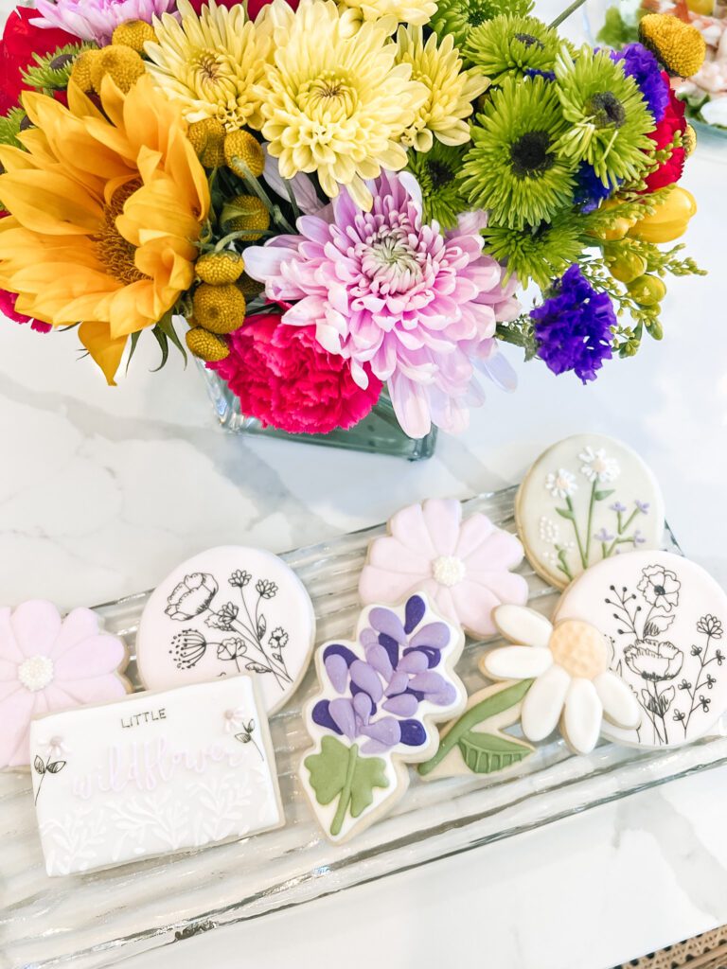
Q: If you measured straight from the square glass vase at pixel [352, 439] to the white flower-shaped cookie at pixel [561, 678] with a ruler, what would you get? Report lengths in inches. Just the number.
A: 5.6
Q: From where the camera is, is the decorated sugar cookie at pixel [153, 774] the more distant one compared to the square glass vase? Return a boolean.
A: False
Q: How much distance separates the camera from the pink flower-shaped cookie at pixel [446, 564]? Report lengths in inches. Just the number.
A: 18.2
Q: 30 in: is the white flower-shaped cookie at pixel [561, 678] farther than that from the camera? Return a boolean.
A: False
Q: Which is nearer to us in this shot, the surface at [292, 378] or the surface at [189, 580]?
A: surface at [292, 378]
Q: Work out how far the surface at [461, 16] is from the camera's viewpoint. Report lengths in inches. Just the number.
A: 13.6
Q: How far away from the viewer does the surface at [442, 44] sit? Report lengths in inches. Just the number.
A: 13.1
